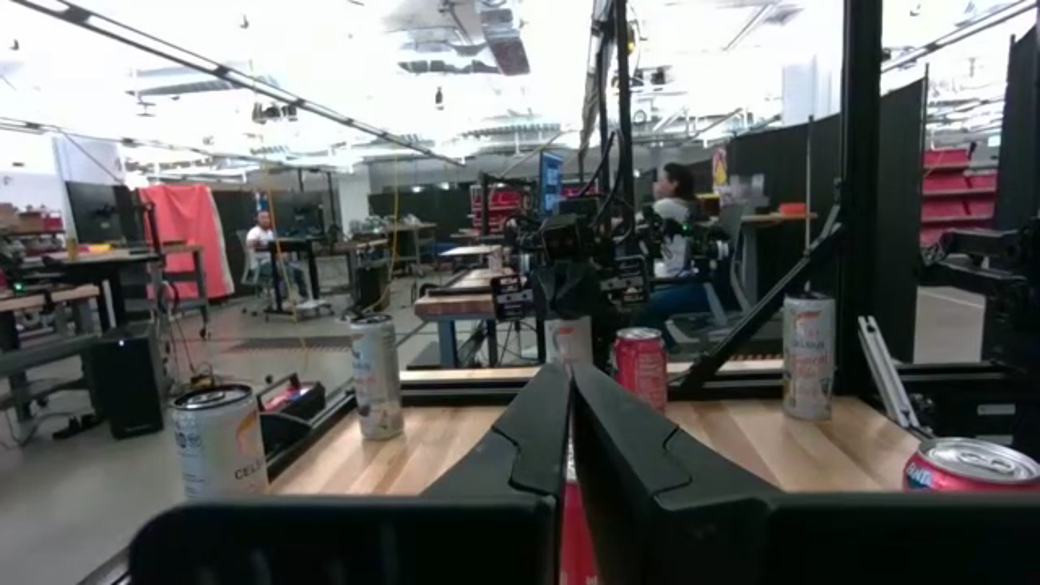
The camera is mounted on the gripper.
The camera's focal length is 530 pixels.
Lengthwise, the pale silver can at (806,307) comes in at around 0.157 m.
